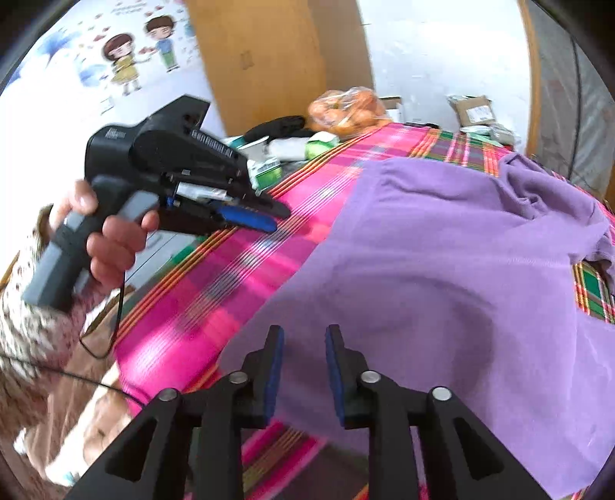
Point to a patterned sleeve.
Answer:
[27, 308]

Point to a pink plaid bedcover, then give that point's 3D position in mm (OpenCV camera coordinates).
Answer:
(200, 308), at (-105, 38, 219)

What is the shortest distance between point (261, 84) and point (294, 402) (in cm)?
129.2

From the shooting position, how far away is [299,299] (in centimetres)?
18.8

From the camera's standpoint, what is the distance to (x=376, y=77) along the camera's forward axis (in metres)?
1.019

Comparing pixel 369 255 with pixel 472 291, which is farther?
pixel 369 255

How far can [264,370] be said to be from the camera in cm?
8.3

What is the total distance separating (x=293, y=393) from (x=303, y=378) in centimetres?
1.2

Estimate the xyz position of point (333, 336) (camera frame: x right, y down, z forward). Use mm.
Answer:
(13, 31, 107)

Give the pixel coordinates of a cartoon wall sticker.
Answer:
(138, 58)

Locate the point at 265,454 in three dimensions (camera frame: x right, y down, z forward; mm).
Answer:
(-26, 122, 121)

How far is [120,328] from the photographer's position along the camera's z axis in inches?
8.68

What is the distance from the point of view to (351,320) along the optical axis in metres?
0.170

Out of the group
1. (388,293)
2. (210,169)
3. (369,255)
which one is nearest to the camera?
(210,169)

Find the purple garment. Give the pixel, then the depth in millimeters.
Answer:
(442,269), 179 millimeters

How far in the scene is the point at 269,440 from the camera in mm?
128

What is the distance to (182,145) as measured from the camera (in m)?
0.130

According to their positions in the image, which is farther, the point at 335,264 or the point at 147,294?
the point at 147,294

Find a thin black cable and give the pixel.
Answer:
[119, 308]

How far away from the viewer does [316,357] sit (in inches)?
6.09

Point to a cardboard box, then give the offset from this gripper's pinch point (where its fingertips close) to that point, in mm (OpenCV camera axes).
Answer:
(475, 110), offset (837, -825, 594)

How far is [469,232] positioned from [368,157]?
0.798ft

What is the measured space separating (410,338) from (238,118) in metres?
1.473
